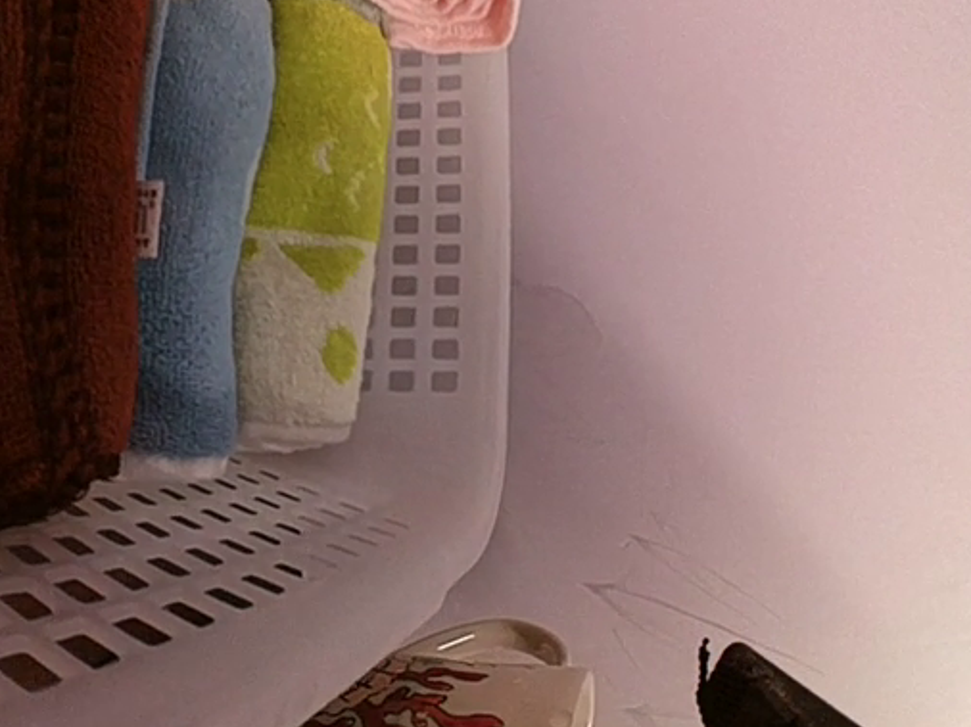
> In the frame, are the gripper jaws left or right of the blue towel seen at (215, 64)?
Right.
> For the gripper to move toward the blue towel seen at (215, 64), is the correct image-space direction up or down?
Up.
